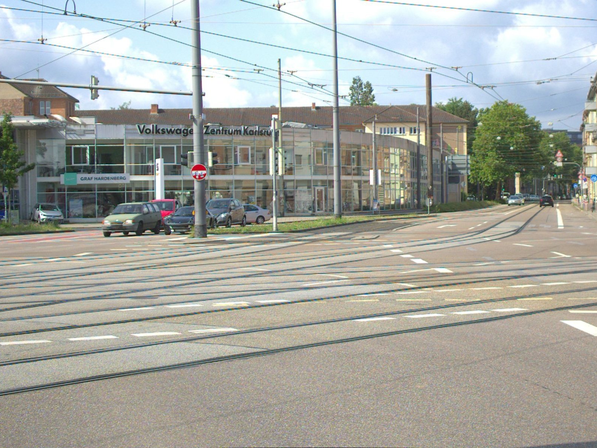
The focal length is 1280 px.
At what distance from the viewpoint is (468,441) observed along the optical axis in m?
8.38

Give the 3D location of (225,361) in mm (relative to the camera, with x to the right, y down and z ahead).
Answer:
(-684, 1281, 12037)

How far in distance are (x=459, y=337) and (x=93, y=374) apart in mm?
4473

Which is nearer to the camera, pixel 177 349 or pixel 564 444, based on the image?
pixel 564 444

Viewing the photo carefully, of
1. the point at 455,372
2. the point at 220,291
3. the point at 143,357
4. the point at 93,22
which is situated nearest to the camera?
the point at 455,372

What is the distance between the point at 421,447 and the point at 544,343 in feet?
18.4

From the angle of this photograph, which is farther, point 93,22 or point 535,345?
point 93,22

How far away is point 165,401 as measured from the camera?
9726 millimetres

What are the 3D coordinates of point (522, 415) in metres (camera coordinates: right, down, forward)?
(1.66, 1.40, 9.43)

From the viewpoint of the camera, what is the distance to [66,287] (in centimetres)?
2291

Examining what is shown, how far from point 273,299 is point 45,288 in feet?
16.6

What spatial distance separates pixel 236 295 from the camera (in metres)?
20.4

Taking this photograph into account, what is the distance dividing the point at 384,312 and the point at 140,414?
316 inches

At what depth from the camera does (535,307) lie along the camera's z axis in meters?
17.5

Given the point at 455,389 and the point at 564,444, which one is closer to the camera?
the point at 564,444

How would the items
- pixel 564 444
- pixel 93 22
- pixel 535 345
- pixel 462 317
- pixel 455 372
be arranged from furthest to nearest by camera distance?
1. pixel 93 22
2. pixel 462 317
3. pixel 535 345
4. pixel 455 372
5. pixel 564 444

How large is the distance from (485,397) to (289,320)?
238 inches

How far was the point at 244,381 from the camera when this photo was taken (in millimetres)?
10915

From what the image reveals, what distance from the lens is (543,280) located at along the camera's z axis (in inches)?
909

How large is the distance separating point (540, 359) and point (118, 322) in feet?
20.2

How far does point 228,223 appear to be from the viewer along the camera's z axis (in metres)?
56.5

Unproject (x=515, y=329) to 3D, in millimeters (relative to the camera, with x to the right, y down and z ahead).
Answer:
(2492, 1208, 14690)

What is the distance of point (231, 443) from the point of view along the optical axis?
8.24m
